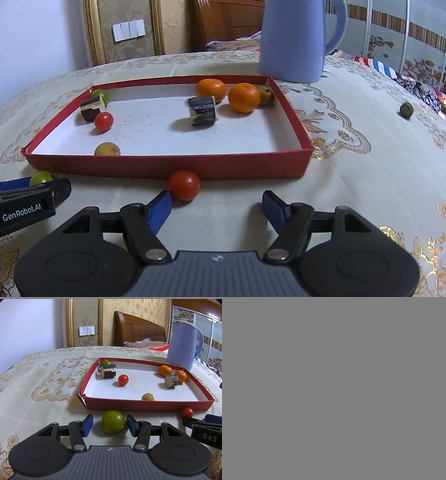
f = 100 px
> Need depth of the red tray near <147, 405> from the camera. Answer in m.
0.169m
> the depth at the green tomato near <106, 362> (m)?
0.294m
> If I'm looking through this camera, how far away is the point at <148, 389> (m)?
0.245m
